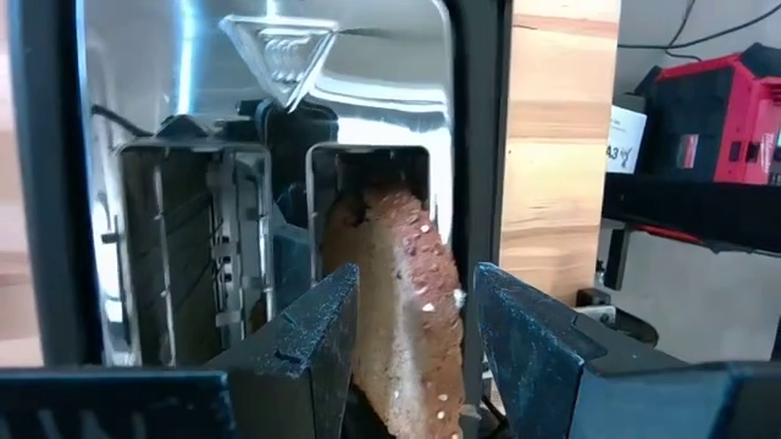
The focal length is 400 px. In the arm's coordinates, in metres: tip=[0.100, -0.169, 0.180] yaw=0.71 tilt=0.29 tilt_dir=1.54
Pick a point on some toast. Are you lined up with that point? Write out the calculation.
Toast: pixel (409, 293)
Where the gripper would land: (427, 287)
Error right in the picture ≈ -0.005 m
Error up in the picture ≈ -0.002 m
Picture right, in the arm's axes = (cos(yaw), sin(yaw)) = (cos(0.71), sin(0.71)) = (0.758, 0.652)
Picture up, in the arm's axes = (-sin(yaw), cos(yaw)) = (-0.652, 0.758)
Move = error right × picture right + error up × picture up = -0.005 × (0.758, 0.652) + (-0.002) × (-0.652, 0.758) = (-0.002, -0.005) m
Target = tip + move = (0.100, -0.169) + (-0.002, -0.005) = (0.098, -0.174) m
Length of the move = √((-0.002)² + (-0.005)²) = 0.005 m
Lined up (within 0.02 m)? 0.005 < 0.02, so yes
